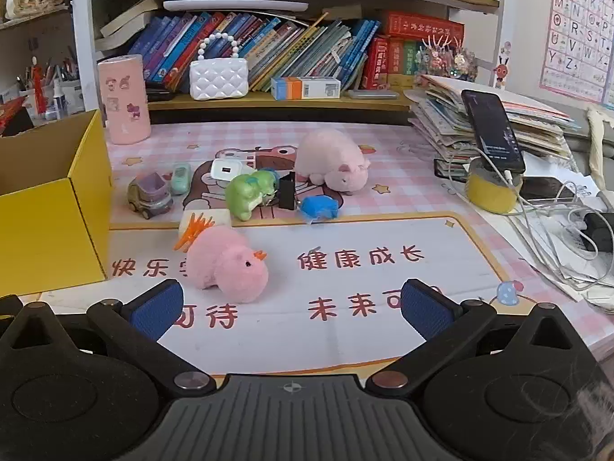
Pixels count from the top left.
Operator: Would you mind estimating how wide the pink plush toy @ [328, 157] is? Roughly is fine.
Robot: 10 centimetres
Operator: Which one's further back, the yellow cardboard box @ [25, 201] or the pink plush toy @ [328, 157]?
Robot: the pink plush toy
